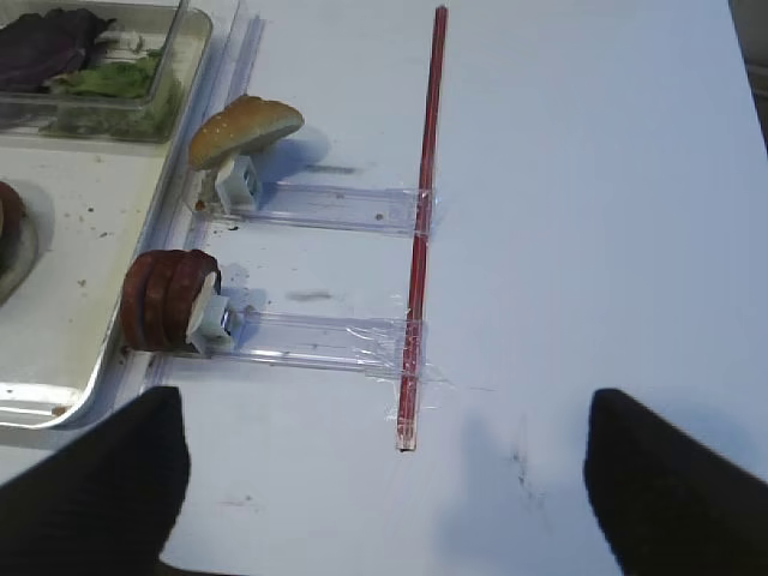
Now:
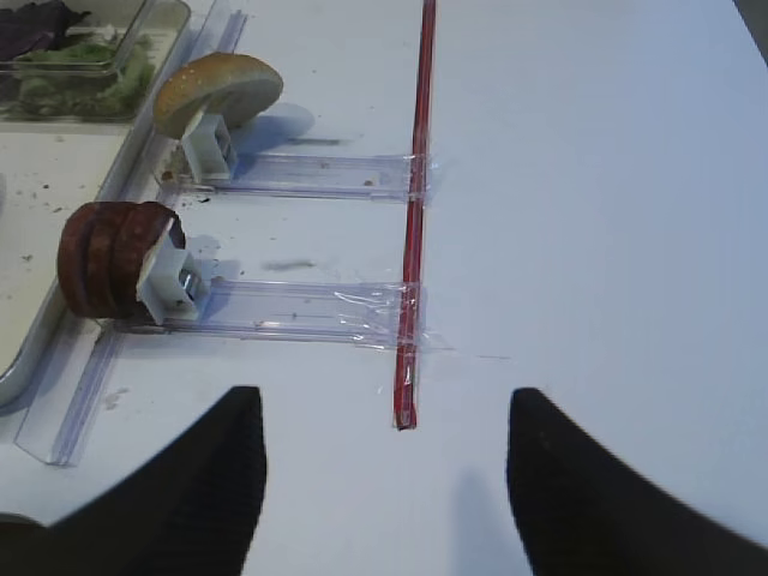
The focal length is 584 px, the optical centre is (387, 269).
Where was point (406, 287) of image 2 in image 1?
[410, 324]
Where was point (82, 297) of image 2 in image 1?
[140, 338]
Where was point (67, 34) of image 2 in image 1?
[95, 42]
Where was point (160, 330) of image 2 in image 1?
[202, 356]
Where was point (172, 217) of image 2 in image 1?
[212, 267]
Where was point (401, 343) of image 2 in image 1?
[405, 376]
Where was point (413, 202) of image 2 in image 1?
[418, 238]
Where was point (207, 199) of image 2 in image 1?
[235, 227]
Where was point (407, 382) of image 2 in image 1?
[408, 409]
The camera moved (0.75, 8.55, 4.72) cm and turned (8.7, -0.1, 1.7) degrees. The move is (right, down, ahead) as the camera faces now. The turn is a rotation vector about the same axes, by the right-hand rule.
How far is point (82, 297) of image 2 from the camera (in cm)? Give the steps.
Same point in image 1: (140, 338)
Lens distortion: small
Corrected for the turn = (140, 338) rotated by (-8.7, 0.1, -1.7) degrees = (137, 438)
Disparity in y = 438 - 297 = 141 px
Pixels from centre = 438 - 269 = 169 px
Depth = (focal length × move down - pixels from centre × move ahead) / disparity = (584 × 8.55 - 169 × 4.72) / 141 = (4993.2 - 797.68) / 141 = 4195.52 / 141 = 29.8 cm
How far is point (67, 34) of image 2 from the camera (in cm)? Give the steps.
Same point in image 1: (95, 42)
Lens distortion: small
Corrected for the turn = (95, 42) rotated by (-8.7, 0.1, -1.7) degrees = (104, 147)
Disparity in y = 147 - 34 = 113 px
Pixels from centre = 147 - 269 = -122 px
Depth = (focal length × move down - pixels from centre × move ahead) / disparity = (584 × 8.55 - (-122) × 4.72) / 113 = (4993.2 - (-575.84)) / 113 = 5569.04 / 113 = 49.3 cm
